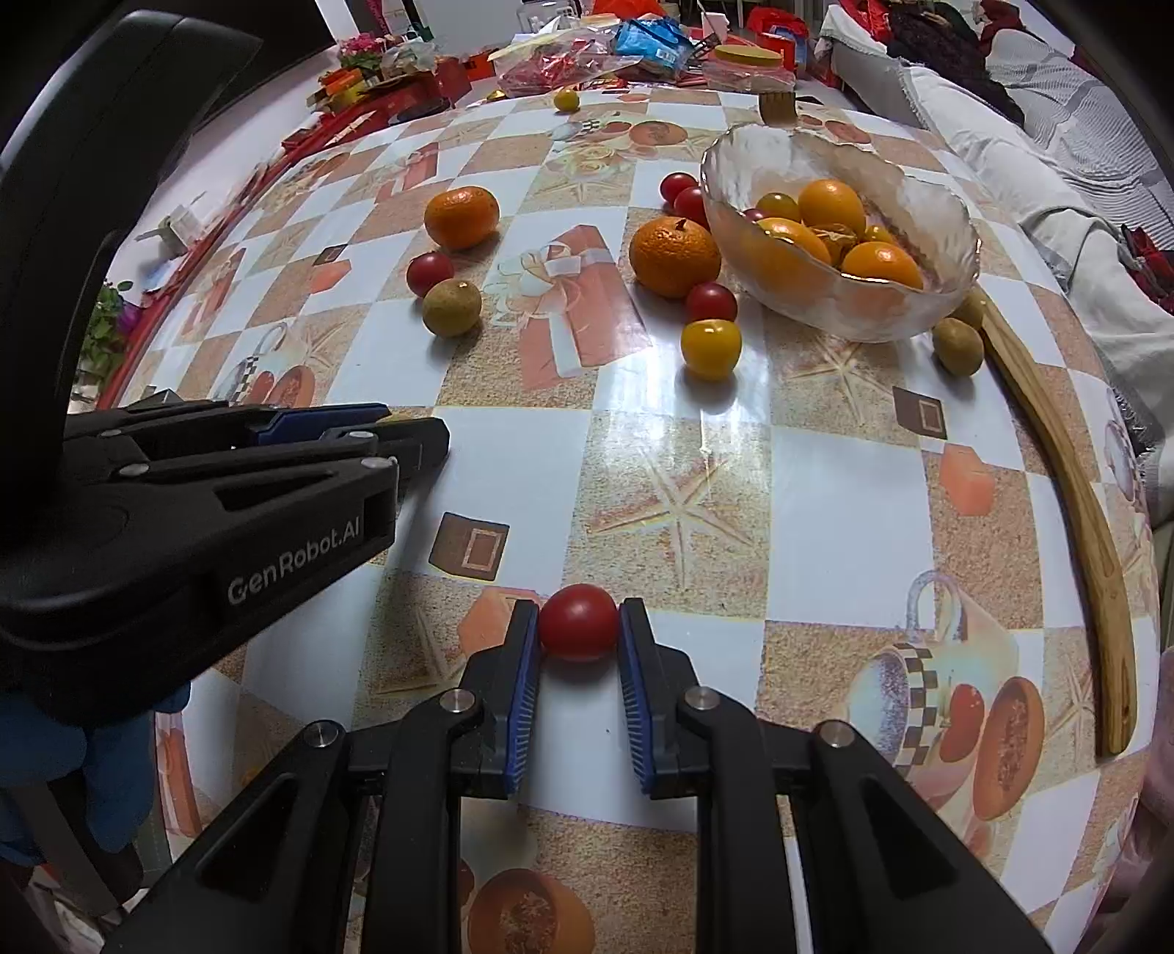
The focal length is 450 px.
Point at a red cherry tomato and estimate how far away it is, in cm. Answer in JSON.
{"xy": [580, 617], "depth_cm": 11.2}
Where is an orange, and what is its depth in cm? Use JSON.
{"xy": [674, 253], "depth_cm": 14.9}
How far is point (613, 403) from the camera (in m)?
0.16
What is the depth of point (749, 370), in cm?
15.3
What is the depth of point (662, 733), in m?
0.07
